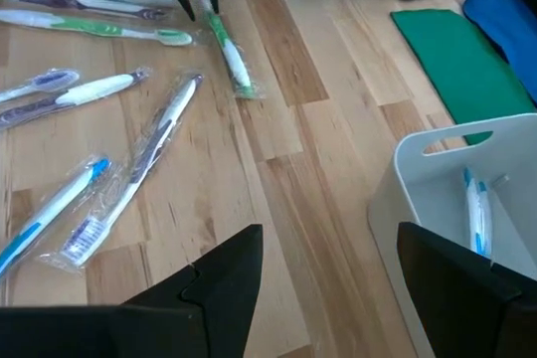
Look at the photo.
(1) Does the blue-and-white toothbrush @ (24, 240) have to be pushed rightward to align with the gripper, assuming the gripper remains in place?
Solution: Yes.
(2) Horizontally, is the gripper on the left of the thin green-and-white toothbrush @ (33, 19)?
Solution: No.
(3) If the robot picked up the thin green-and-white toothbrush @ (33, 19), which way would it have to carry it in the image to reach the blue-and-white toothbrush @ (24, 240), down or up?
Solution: Down.
